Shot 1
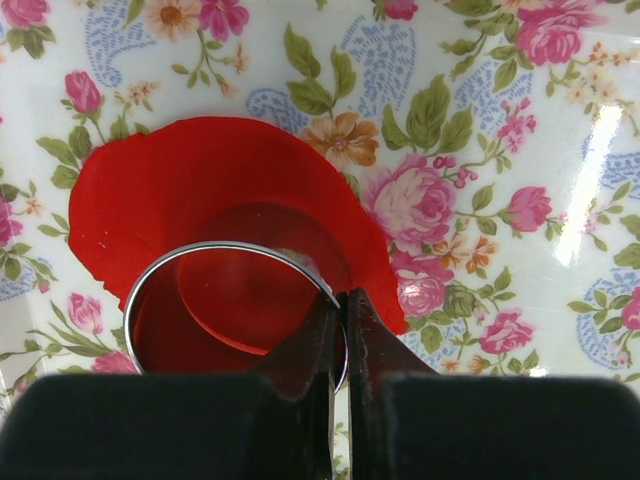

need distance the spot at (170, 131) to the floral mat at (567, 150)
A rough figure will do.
~13 cm
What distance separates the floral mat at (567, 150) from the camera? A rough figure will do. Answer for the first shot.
~13 cm
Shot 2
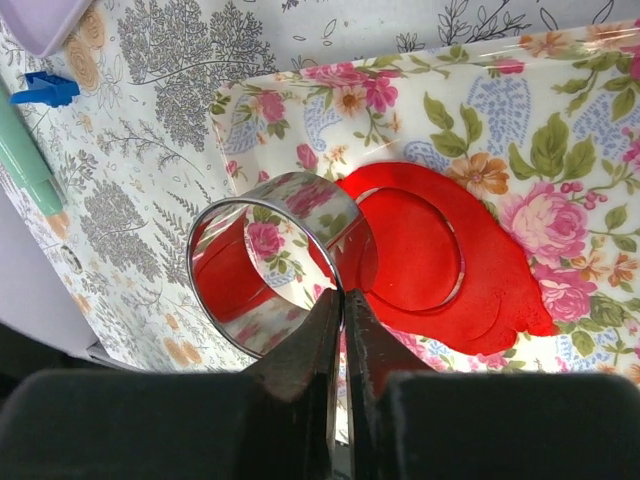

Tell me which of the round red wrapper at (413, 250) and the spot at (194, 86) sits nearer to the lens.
the round red wrapper at (413, 250)
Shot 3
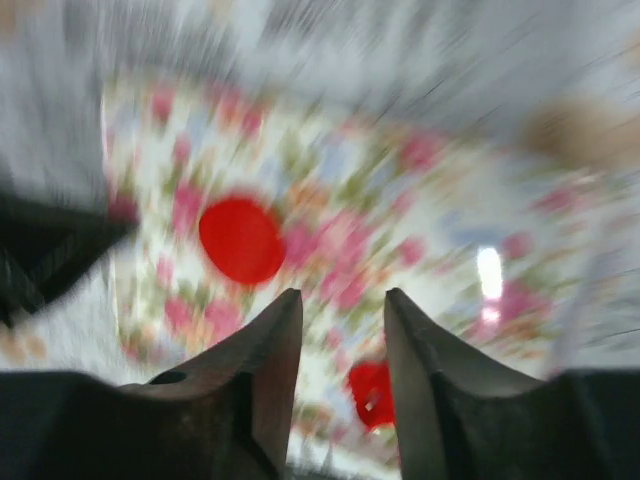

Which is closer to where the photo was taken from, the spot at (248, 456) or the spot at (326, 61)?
the spot at (248, 456)
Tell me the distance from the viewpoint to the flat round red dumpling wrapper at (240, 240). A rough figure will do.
~27 cm
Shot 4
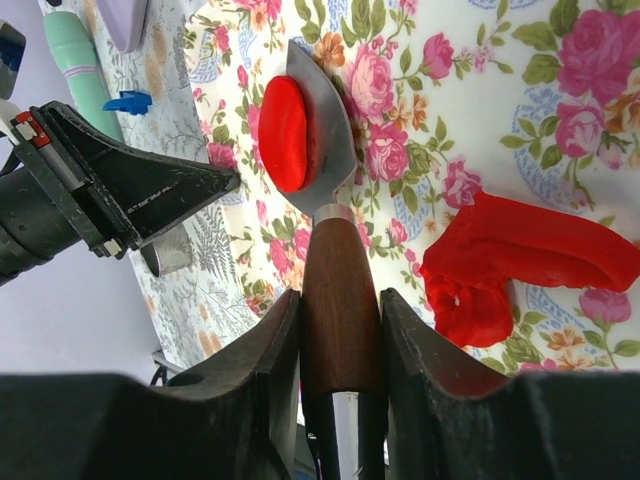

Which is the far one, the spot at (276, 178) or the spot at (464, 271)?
the spot at (276, 178)
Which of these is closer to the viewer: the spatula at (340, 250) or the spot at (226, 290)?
the spatula at (340, 250)
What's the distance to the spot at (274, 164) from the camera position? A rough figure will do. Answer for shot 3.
~25 cm
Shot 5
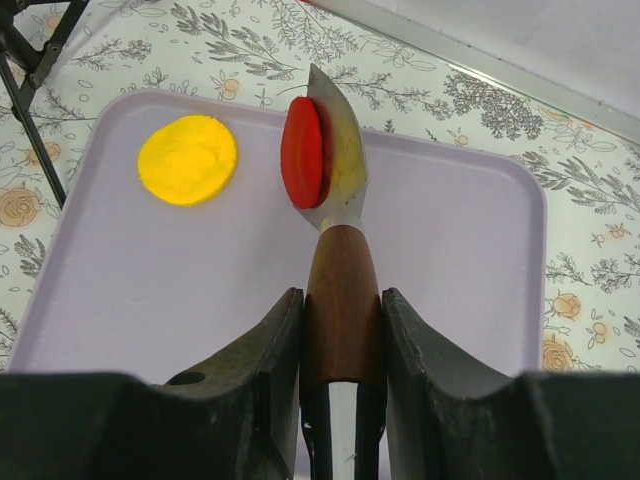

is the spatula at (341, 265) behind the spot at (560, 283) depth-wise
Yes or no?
no
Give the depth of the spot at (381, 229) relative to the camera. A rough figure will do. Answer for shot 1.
~15 cm
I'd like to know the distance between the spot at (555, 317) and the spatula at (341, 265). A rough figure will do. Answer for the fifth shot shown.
~20 cm
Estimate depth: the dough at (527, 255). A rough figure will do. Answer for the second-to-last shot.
~14 cm
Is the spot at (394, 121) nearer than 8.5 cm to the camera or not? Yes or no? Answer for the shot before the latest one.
no
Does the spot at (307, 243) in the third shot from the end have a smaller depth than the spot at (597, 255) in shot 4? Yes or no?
no
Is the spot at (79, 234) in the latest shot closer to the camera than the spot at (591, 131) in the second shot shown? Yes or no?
no
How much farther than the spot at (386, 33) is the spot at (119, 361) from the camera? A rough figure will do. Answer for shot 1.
~7 cm
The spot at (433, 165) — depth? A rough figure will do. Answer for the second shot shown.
~18 cm
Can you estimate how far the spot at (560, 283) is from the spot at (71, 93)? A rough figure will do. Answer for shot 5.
~36 cm
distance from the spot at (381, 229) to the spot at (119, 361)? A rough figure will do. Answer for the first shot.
~13 cm
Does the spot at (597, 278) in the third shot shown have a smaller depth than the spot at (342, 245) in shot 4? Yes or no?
no
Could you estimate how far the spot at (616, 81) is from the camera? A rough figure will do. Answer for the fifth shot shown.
~30 cm
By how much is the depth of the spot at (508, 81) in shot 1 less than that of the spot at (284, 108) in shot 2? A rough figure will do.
9 cm
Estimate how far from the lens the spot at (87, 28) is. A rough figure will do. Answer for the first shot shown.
~14 cm
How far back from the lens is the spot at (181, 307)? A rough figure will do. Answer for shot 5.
~27 cm
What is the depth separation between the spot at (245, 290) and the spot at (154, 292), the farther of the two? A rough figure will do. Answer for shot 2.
~25 cm
